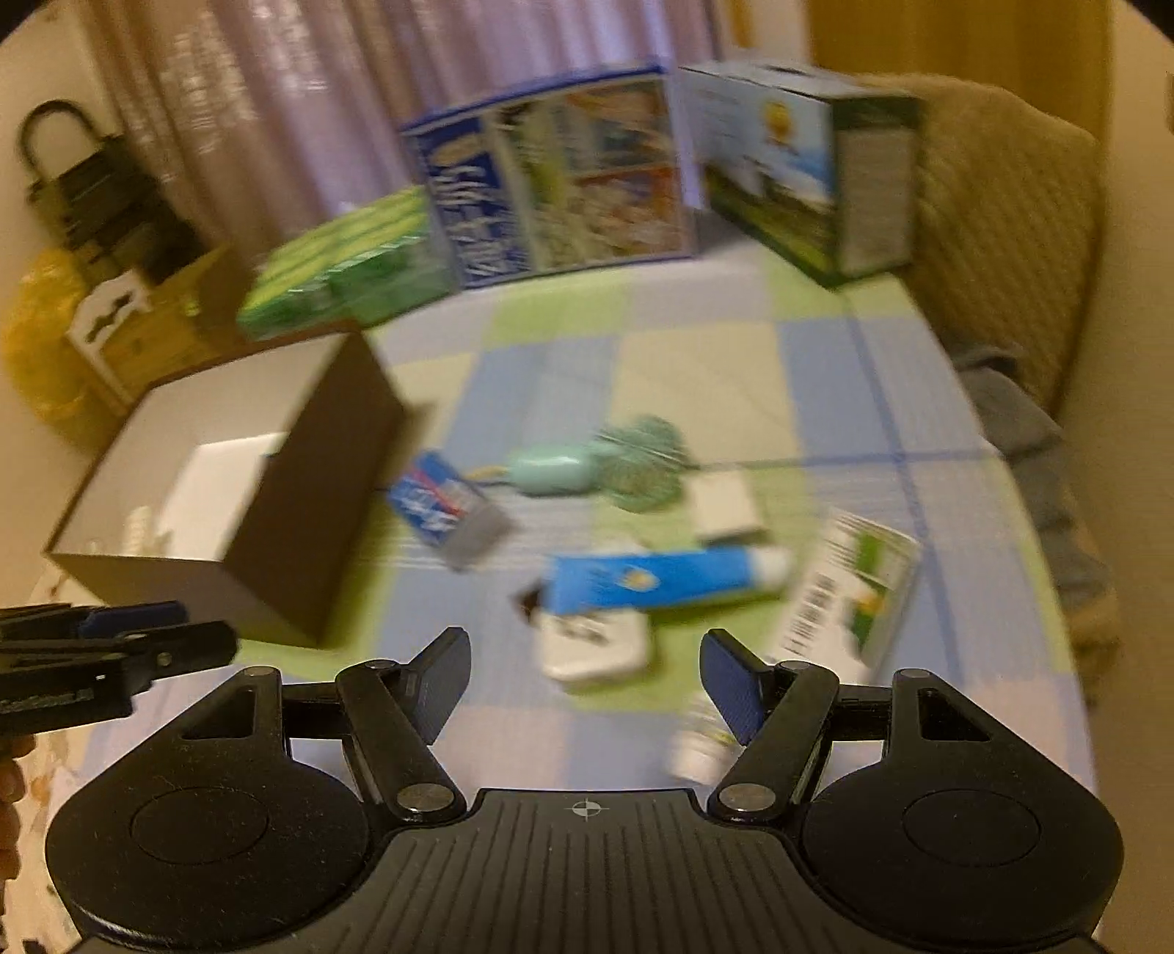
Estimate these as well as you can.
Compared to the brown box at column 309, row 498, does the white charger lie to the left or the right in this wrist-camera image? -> right
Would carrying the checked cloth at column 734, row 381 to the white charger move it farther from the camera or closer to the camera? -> closer
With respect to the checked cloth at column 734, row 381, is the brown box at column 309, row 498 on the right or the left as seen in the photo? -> left
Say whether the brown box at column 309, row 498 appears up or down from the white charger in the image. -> up
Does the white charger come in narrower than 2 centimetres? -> nope
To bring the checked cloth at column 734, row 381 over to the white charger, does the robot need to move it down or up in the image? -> down
